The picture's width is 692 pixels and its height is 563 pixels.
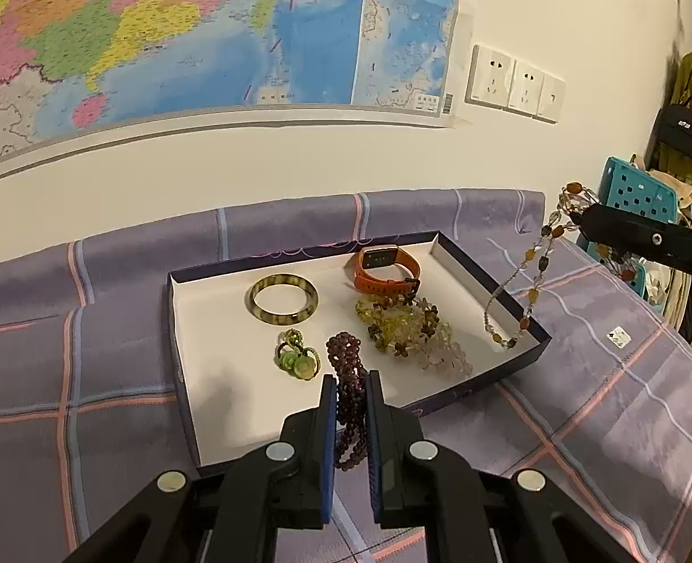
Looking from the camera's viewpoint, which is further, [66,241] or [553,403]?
[66,241]

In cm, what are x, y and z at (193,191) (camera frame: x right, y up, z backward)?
(-16.3, 9.7, -34.0)

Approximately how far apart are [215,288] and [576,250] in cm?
54.3

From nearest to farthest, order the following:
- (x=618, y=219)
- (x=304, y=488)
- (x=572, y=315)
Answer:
(x=304, y=488)
(x=618, y=219)
(x=572, y=315)

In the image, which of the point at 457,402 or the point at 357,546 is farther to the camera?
the point at 457,402

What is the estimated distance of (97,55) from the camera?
207 millimetres

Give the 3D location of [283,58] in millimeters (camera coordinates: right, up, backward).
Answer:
(-62, 226, -297)

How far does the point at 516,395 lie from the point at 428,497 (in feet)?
0.77

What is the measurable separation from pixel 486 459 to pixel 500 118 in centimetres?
48.1

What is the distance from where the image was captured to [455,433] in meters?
0.23

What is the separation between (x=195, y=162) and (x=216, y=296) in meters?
0.14

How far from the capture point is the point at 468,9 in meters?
0.33

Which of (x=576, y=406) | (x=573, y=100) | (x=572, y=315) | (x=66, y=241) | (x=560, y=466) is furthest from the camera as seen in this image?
(x=573, y=100)

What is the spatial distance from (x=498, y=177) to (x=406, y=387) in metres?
0.44

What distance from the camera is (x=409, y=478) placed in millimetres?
71

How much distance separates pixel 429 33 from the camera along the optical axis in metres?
0.34

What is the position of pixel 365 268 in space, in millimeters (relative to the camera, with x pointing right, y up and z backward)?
(21, 13, -366)

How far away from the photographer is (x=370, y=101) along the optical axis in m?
0.37

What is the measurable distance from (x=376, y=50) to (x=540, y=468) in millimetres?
431

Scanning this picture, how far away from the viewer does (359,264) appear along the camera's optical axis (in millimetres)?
342

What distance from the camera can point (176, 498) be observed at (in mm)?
58

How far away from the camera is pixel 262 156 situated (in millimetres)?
354
